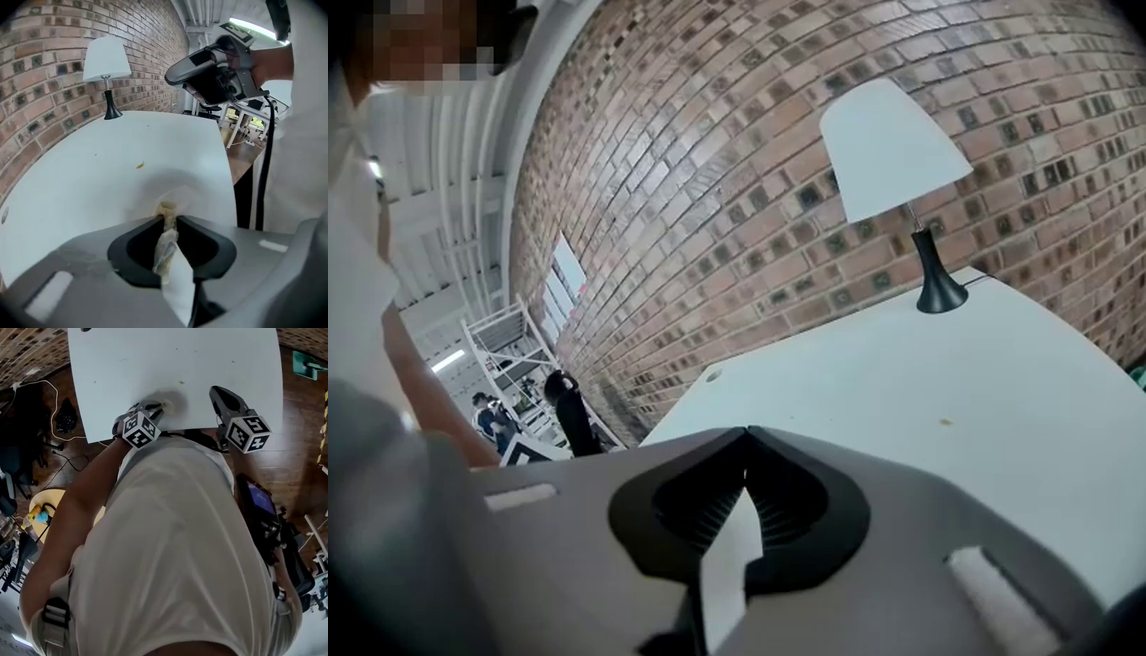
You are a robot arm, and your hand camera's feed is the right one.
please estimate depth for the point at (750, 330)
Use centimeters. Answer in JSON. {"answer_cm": 62.9}
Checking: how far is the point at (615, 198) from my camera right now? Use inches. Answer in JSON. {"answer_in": 24.5}
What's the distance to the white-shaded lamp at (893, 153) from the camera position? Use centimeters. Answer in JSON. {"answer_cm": 18.1}
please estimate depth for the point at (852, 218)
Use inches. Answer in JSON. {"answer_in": 11.3}
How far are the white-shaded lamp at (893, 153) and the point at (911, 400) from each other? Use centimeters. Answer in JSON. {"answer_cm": 30.4}
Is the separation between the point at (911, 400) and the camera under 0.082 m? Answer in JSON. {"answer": false}
